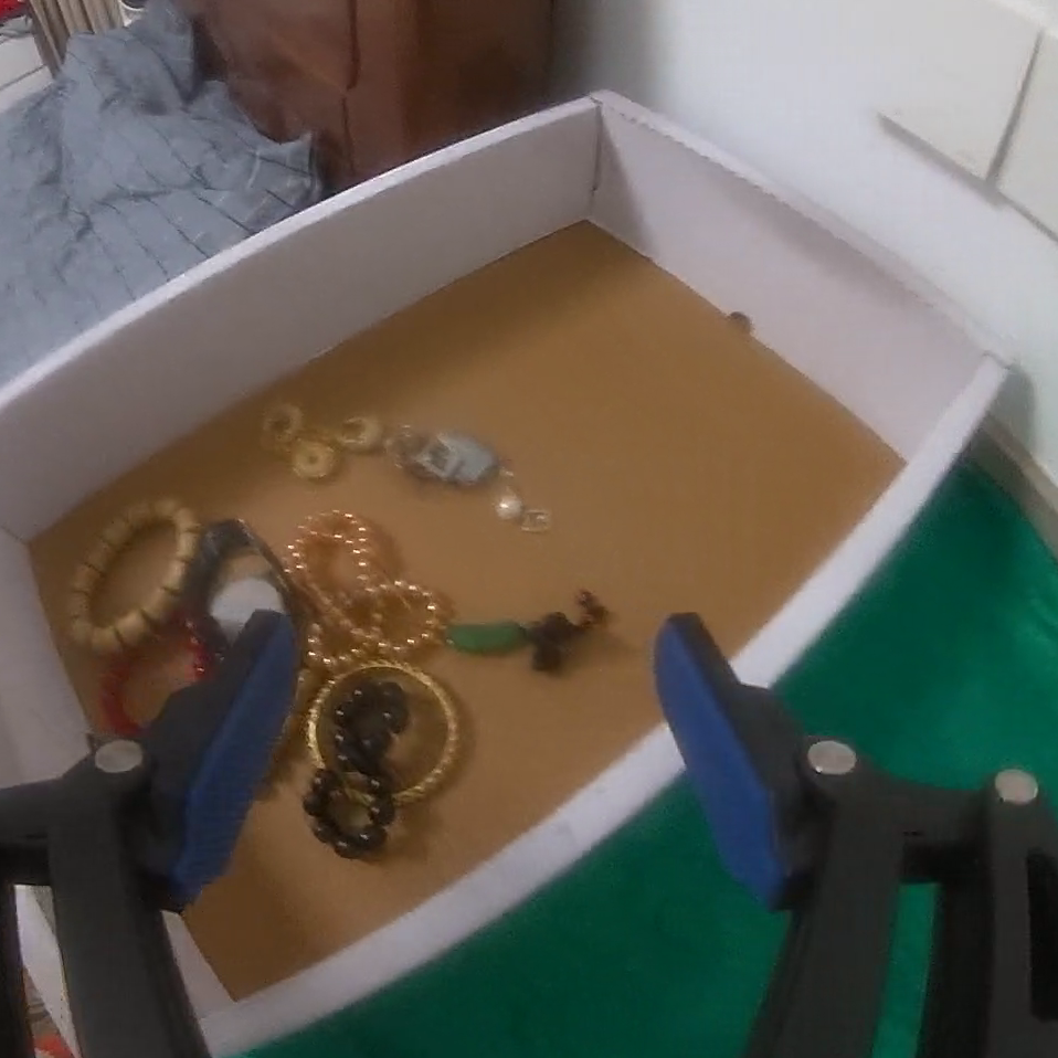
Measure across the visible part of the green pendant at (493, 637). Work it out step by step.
Real span ≈ 3.5 cm
Opposite edges: (447, 640), (525, 636)
Apparent span = √((525 - 447)² + (640 - 636)²) = 78 px
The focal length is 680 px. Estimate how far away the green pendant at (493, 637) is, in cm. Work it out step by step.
Distance from the camera = focal length × real span / apparent span = 680 × 3.5 / 78 = 30.5 cm
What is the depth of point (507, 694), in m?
0.29
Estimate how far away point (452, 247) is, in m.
0.42
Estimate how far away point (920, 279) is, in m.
0.29
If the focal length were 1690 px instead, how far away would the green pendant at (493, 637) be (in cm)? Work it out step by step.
Distance from the camera = focal length × real span / apparent span = 1690 × 3.5 / 78 = 75.8 cm
